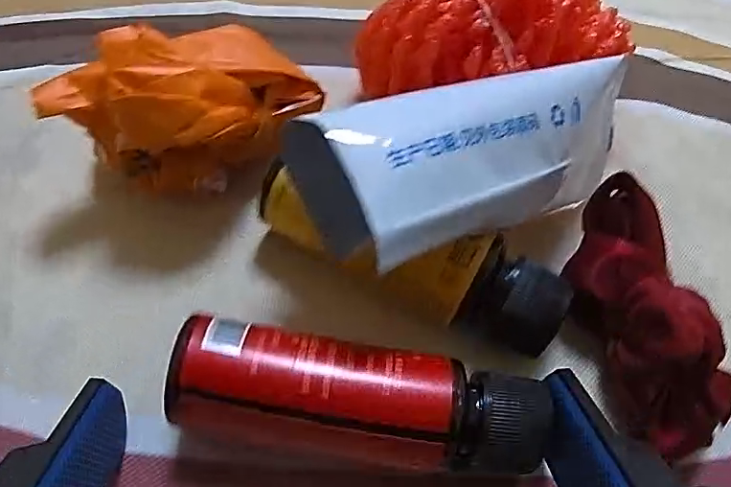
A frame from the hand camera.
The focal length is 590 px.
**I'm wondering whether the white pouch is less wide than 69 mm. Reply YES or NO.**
YES.

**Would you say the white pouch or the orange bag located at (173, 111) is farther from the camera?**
orange bag

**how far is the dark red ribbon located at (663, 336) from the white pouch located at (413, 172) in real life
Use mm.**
64

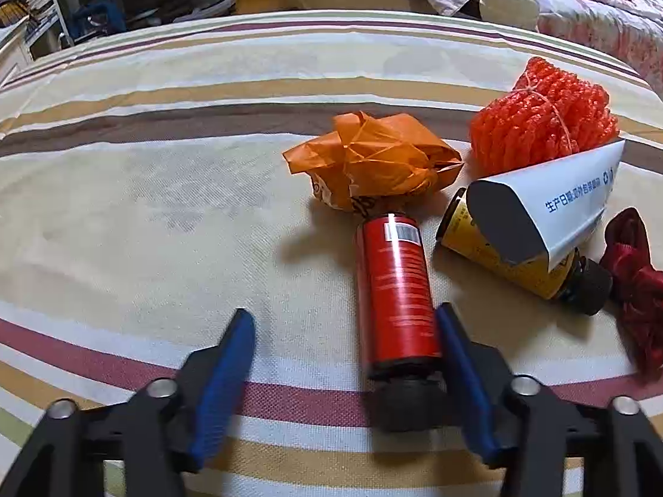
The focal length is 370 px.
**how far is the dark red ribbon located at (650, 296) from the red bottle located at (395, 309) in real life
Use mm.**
102

